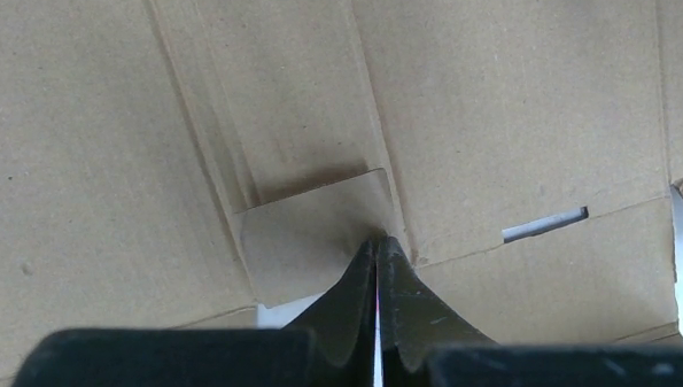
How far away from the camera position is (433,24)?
0.135m

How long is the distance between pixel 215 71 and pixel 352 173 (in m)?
0.047

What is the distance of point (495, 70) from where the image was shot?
14.1cm

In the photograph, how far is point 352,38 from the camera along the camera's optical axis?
5.28 inches

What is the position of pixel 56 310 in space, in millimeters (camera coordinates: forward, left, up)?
(151, 83, -34)

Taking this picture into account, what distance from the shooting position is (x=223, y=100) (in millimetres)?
136

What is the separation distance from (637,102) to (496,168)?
0.164 feet

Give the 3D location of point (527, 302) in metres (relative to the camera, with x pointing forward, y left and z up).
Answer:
(0.166, -0.064, -0.038)

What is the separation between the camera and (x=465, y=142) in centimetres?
14.7

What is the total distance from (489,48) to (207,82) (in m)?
0.079

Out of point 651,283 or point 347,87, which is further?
point 651,283

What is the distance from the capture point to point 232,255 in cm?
15.0

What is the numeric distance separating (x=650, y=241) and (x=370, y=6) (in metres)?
0.125

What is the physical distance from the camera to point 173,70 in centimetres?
13.2

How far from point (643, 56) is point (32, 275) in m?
0.192

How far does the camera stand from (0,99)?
0.131m

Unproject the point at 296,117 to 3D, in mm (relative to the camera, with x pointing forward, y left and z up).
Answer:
(140, 12, 21)

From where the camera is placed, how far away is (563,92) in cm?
14.5

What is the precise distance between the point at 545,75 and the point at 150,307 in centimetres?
13.7

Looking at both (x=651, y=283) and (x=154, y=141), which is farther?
(x=651, y=283)
